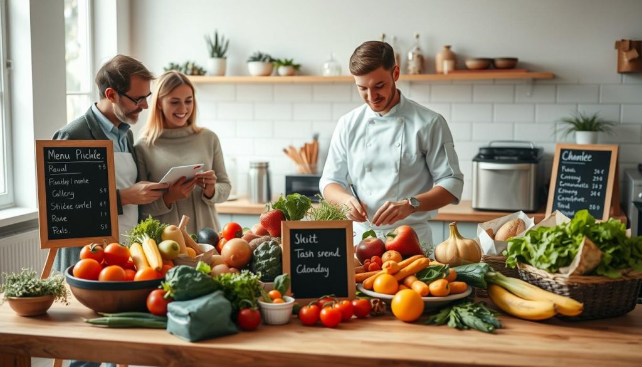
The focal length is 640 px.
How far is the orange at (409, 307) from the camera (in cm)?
181.4
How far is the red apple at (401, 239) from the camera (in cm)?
214.1
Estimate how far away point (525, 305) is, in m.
1.855
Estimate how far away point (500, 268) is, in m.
2.150
